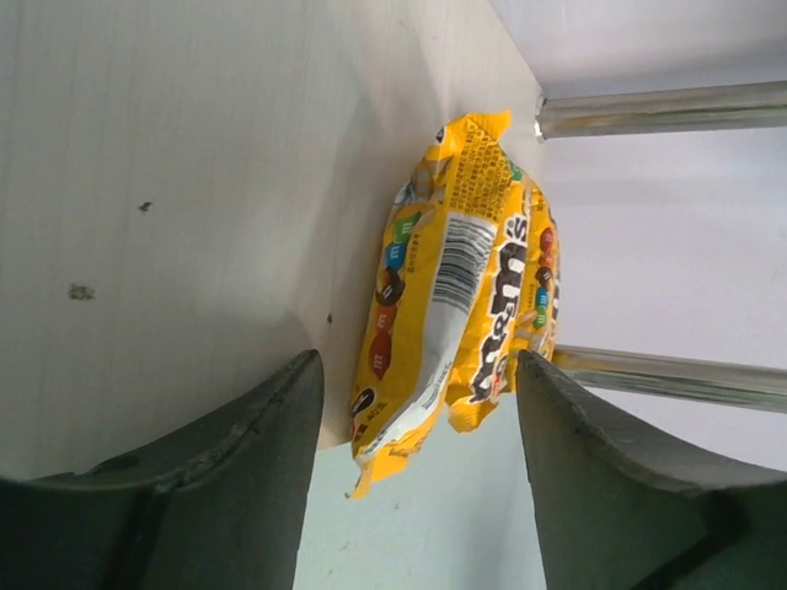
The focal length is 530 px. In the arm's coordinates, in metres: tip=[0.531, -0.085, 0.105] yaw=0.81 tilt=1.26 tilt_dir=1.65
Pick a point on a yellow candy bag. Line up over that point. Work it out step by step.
Yellow candy bag: pixel (460, 212)
Going straight down, the gripper lands at: (333, 351)
Error right in the image ≈ 0.027 m
Error up in the image ≈ 0.042 m
Image right, in the arm's axes = (cos(yaw), sin(yaw)) = (cos(0.81), sin(0.81)) = (0.689, 0.724)
Image up, in the arm's axes = (-sin(yaw), cos(yaw)) = (-0.724, 0.689)
Move = error right × image right + error up × image up = 0.027 × (0.689, 0.724) + 0.042 × (-0.724, 0.689) = (-0.012, 0.048) m
Target = tip + move = (0.531, -0.085) + (-0.012, 0.048) = (0.519, -0.037) m
Length of the move = √((-0.012)² + 0.048²) = 0.049 m
Lined up to begin with (within 0.02 m)? 0.049 ≥ 0.02, so no
